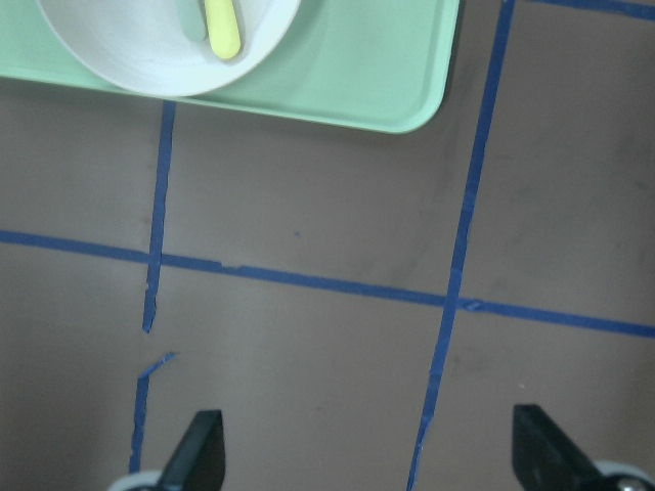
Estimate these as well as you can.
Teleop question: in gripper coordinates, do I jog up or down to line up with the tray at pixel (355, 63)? up
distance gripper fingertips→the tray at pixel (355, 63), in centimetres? 27.6
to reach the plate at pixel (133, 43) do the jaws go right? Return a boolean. False
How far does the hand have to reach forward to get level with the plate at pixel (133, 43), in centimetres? 21.0
